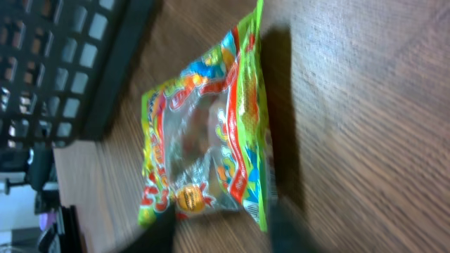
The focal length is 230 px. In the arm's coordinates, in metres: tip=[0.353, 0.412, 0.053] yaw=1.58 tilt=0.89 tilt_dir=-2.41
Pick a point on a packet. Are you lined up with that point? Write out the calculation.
Packet: pixel (208, 171)
Spot straight below the gripper: (287, 196)
Gap right in the picture ~ -0.046 m
Gap up in the picture ~ 0.014 m
Picture right, in the arm's axes = (cos(yaw), sin(yaw)) = (cos(1.58), sin(1.58)) = (-0.009, 1.000)
Picture up, in the arm's axes = (-sin(yaw), cos(yaw)) = (-1.000, -0.009)
Move = gap right * picture right + gap up * picture up = -0.046 * (-0.009, 1.000) + 0.014 * (-1.000, -0.009) = (-0.014, -0.046) m
New position = tip + move = (0.353, 0.412) + (-0.014, -0.046) = (0.339, 0.366) m
Distance to move = sqrt((-0.014)**2 + (-0.046)**2) = 0.048 m
Lined up (within 0.02 m)? 0.048 >= 0.02, so no
